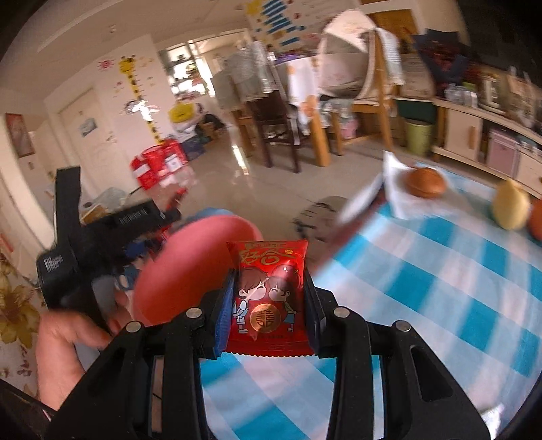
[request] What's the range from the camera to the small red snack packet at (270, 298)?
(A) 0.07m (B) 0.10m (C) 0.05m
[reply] (B) 0.10m
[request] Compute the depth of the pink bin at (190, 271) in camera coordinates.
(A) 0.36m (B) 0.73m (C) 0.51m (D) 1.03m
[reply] (A) 0.36m
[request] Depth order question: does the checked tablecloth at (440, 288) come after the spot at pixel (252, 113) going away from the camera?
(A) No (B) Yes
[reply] (A) No
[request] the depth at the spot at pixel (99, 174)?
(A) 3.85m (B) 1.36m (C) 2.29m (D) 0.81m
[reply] (C) 2.29m
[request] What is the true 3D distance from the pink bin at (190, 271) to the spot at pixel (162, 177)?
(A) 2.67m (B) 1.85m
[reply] (A) 2.67m
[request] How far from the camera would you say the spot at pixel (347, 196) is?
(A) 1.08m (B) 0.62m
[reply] (A) 1.08m
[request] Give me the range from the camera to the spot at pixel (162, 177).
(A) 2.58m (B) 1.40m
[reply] (A) 2.58m
